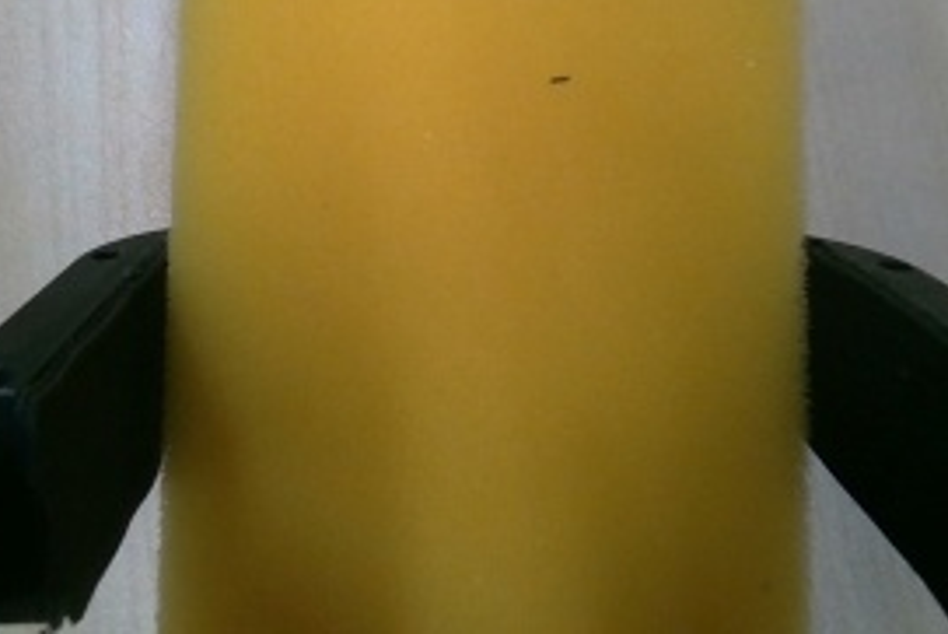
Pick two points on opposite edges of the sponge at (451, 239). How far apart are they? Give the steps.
True size ~ 6.0 cm
Edge pixels: (173, 239), (799, 239)
Apparent size = 799 - 173 = 626 px
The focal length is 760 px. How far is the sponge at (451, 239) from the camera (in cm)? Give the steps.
Depth = focal length * true size / apparent size = 760 * 6.0 / 626 = 7.3 cm
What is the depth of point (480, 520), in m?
0.070
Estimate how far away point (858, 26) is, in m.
0.117
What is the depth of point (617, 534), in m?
0.069
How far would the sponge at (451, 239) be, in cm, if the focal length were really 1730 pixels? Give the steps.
Depth = focal length * true size / apparent size = 1730 * 6.0 / 626 = 16.6 cm
